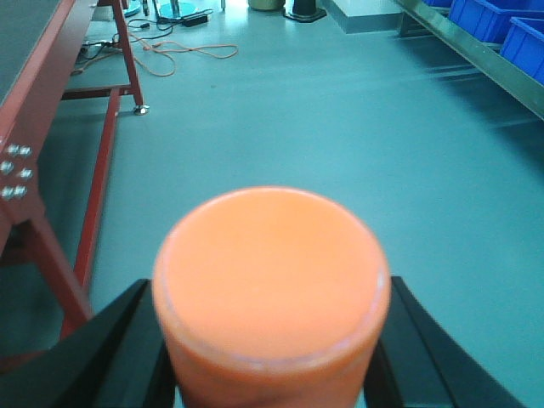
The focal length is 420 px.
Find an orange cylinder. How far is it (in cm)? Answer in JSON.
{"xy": [273, 273], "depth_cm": 9.1}
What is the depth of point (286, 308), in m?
0.085
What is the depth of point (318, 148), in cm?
185.9
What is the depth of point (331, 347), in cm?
7.8
